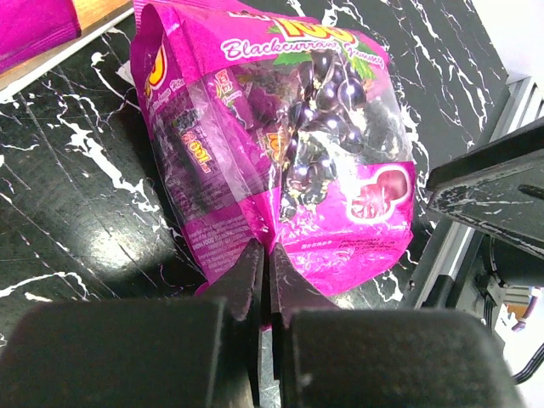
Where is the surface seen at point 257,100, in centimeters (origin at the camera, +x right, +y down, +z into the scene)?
(-0.6, -4.2, 13.1)

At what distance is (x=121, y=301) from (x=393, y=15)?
1.225ft

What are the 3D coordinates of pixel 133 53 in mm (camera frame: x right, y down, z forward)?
(-62, -68, 146)

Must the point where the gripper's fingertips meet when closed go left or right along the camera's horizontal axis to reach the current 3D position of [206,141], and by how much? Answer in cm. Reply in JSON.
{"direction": "left", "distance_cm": 2.4}

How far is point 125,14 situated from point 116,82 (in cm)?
4.0

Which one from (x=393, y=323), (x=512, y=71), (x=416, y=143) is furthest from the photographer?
(x=512, y=71)

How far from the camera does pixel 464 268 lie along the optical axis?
1.071ft

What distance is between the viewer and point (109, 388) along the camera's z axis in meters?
0.028

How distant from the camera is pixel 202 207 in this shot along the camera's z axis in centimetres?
14.3

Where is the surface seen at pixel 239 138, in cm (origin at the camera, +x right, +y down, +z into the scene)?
(-1.3, -2.6, 12.9)

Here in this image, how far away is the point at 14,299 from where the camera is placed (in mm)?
144

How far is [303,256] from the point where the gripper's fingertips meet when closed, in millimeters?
16

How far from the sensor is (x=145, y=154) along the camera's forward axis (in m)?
0.182

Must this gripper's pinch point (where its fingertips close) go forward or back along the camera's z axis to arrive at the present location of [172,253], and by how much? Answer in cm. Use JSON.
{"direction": "forward", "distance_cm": 3.4}

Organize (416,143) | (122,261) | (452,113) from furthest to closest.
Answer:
(452,113)
(416,143)
(122,261)

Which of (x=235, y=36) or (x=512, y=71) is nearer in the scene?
(x=235, y=36)

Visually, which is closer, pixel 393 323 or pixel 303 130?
pixel 393 323

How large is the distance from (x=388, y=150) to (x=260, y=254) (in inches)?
3.39

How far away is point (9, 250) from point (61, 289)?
28mm

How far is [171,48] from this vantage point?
0.127 meters

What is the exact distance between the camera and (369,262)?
0.178 meters

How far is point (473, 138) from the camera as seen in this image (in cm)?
37.6

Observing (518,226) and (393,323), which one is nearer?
(393,323)

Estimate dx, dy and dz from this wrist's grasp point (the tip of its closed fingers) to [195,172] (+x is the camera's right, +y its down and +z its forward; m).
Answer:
(-0.031, -0.034, -0.012)

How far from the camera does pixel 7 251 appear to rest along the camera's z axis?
0.145 metres

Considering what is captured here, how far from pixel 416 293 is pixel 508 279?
105mm

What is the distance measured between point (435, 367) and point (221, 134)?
114 mm
